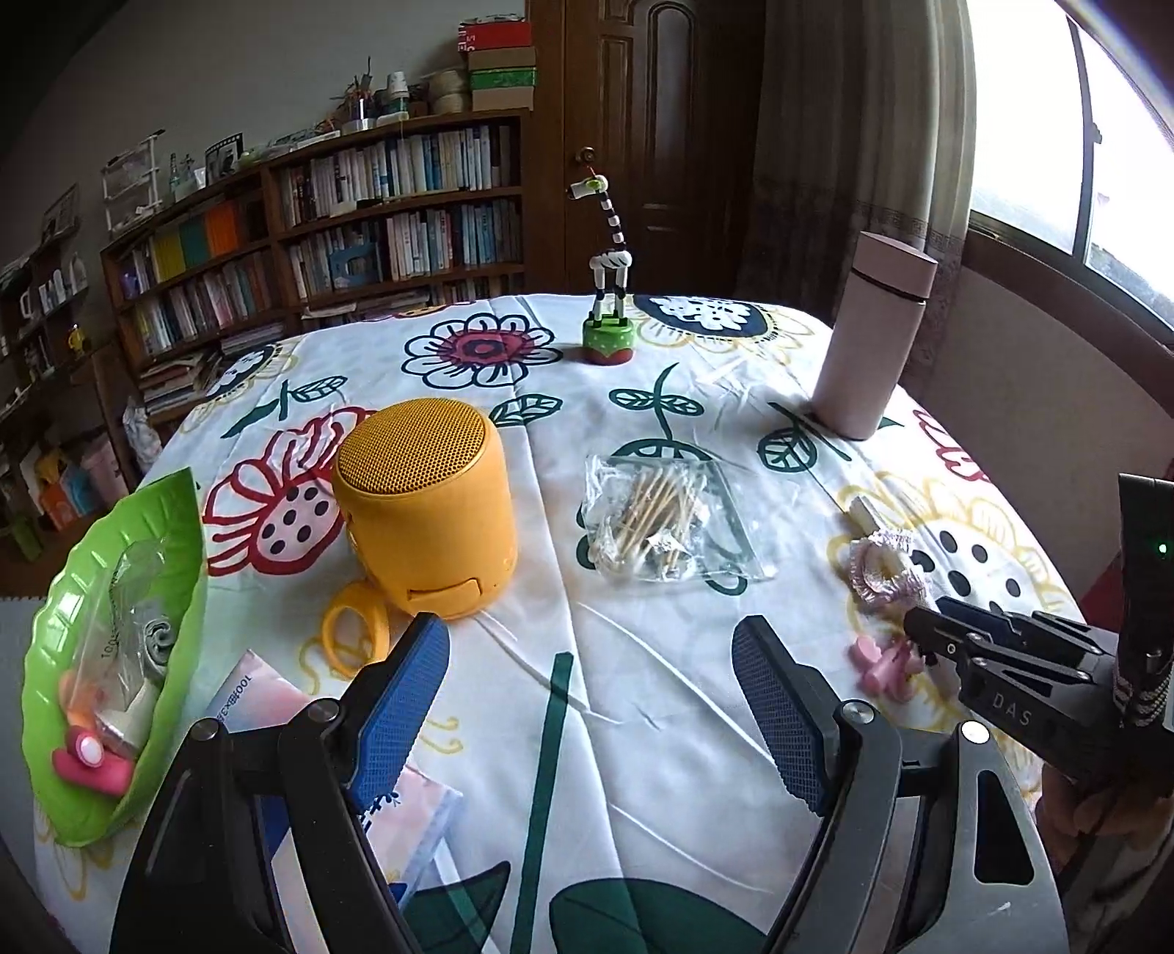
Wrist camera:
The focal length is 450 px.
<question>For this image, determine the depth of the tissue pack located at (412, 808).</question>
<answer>10.3cm.</answer>
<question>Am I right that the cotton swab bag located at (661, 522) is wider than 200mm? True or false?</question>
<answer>False.</answer>
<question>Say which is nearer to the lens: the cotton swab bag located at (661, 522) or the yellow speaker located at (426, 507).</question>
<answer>The yellow speaker.</answer>
